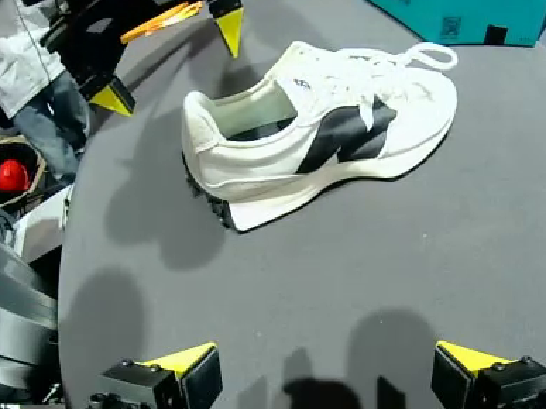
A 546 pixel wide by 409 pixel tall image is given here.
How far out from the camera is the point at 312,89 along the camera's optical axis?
22.3 centimetres

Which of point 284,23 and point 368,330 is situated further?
point 284,23

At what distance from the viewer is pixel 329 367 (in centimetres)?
19.9

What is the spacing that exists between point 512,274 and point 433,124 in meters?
0.162

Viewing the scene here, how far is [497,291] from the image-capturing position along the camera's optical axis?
194 mm

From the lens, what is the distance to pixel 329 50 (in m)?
0.441

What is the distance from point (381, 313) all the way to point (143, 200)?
0.288m

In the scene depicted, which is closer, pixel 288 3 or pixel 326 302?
pixel 326 302

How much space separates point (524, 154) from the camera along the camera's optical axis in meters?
0.261

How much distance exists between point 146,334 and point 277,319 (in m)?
0.130

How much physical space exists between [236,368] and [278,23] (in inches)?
23.90

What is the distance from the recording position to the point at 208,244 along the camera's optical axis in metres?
0.283

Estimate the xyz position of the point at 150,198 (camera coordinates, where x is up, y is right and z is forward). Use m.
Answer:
(0.011, -0.147, 0.338)

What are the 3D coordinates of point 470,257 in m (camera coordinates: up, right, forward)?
(-0.043, 0.171, 0.217)

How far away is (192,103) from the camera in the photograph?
8.16 inches

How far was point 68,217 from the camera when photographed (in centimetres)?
36.6

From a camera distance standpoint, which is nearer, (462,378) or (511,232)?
(462,378)

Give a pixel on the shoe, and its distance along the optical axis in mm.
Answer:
(320, 129), 218 mm
